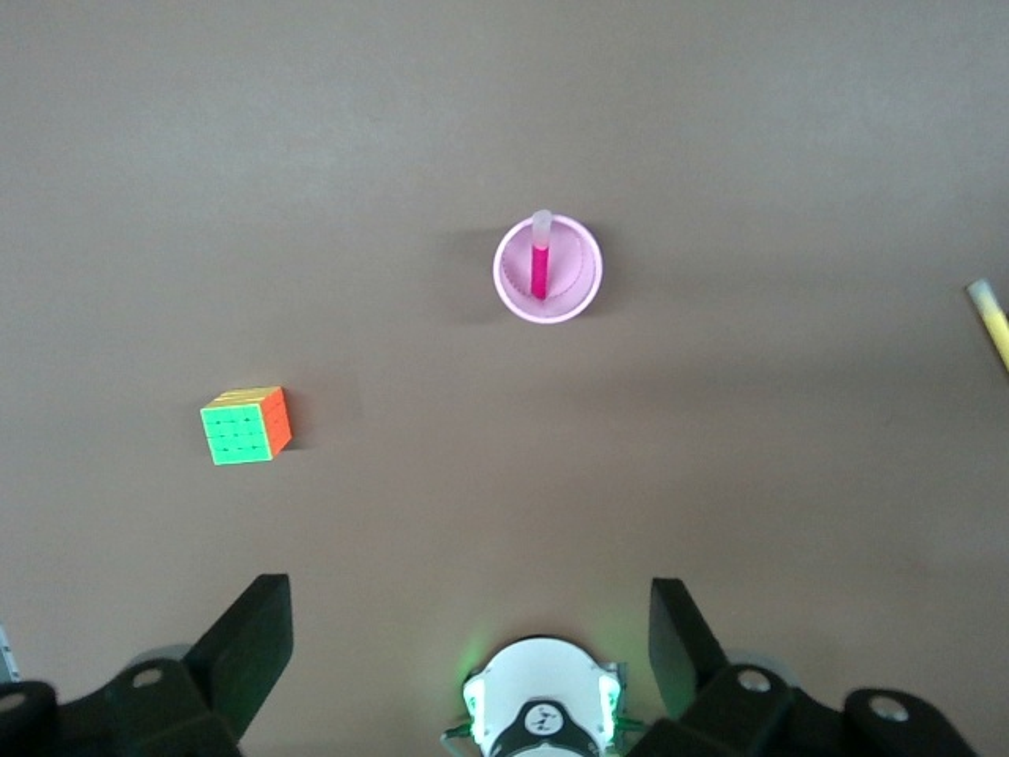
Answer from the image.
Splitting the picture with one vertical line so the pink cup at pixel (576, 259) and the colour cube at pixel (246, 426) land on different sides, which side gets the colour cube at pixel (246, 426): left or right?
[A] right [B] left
B
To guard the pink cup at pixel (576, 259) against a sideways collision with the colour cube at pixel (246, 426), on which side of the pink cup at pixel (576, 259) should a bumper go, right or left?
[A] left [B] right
A
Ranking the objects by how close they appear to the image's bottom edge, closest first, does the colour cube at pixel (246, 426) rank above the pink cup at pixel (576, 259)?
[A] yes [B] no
A
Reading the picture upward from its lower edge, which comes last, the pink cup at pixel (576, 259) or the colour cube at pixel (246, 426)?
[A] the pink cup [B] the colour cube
A
